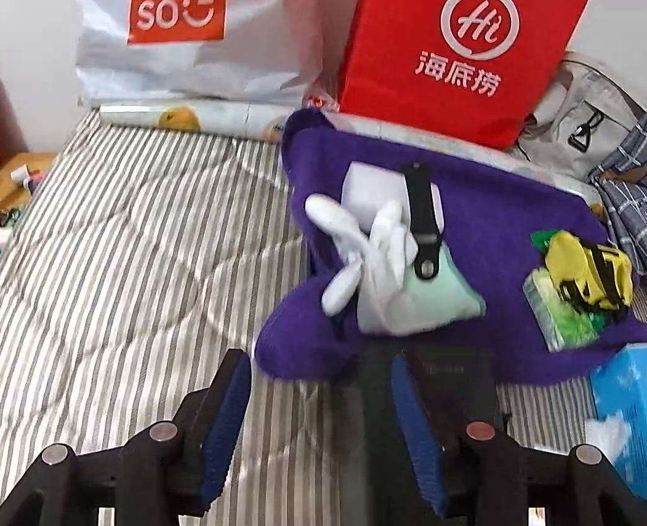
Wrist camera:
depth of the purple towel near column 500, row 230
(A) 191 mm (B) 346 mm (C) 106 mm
B
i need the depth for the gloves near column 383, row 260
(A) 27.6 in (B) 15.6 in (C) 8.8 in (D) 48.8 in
C
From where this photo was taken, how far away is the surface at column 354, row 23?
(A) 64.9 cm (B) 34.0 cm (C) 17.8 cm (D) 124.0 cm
B
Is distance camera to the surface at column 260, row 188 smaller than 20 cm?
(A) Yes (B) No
B
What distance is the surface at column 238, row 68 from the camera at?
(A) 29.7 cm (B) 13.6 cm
A
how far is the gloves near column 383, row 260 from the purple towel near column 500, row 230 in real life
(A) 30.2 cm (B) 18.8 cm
B
